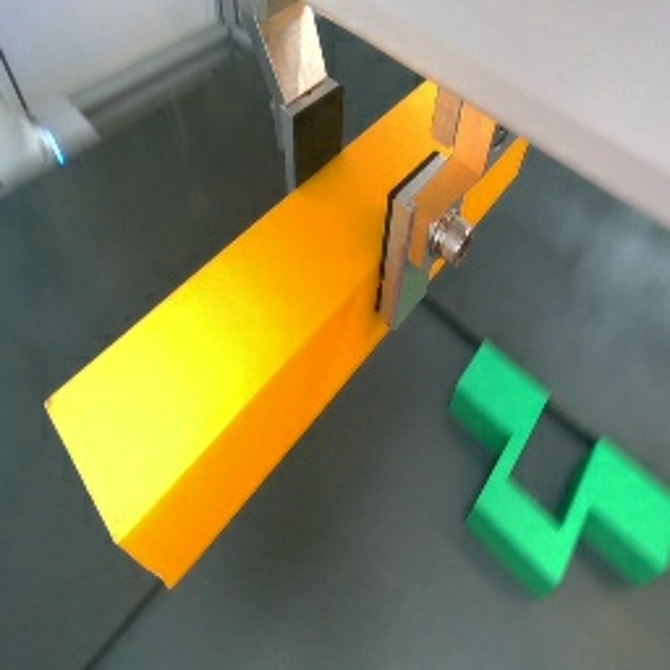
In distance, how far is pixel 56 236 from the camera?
0.24 m

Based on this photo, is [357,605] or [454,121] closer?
[454,121]

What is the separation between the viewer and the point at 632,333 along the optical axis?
1.056ft

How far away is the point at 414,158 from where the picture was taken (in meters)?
0.17

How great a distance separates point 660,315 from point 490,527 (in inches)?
7.26

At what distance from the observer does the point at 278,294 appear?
13.1cm

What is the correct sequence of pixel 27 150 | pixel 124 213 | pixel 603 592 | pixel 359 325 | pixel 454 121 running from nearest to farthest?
1. pixel 454 121
2. pixel 359 325
3. pixel 124 213
4. pixel 603 592
5. pixel 27 150

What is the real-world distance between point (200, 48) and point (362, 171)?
27.73 inches

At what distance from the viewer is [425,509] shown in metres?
0.31

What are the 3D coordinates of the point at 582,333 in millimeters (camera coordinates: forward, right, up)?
(339, 213, 3)

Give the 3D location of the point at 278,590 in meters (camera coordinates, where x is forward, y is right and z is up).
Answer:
(0.283, -0.034, -0.132)

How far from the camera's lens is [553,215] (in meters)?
0.34

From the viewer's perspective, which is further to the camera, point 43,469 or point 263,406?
point 43,469

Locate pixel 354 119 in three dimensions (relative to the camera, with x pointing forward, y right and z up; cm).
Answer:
(35.2, 2.4, 14.1)

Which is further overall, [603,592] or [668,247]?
[668,247]

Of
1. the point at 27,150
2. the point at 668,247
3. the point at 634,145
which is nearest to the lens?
the point at 634,145

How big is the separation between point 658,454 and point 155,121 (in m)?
0.41

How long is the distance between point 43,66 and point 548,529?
76.8 centimetres

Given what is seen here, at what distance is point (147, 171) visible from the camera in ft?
0.89

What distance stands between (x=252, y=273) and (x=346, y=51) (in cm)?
29.6

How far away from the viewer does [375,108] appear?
1.157 ft

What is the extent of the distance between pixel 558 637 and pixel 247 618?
0.21 m

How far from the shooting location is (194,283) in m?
0.13
